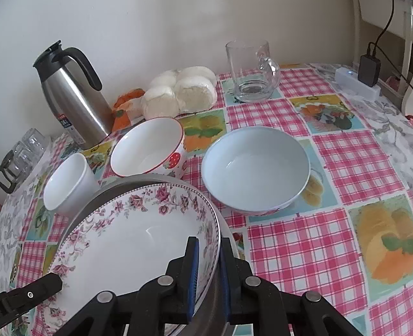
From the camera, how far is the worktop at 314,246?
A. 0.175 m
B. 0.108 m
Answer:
A.
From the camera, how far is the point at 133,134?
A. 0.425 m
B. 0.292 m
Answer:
B.
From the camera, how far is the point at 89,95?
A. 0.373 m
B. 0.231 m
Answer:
A.
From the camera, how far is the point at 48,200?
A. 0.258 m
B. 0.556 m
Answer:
A.
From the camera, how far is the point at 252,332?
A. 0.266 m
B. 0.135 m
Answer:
B.
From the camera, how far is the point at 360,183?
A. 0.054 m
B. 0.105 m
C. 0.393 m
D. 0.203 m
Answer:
D.
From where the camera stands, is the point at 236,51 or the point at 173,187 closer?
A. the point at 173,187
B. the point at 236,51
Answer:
A.
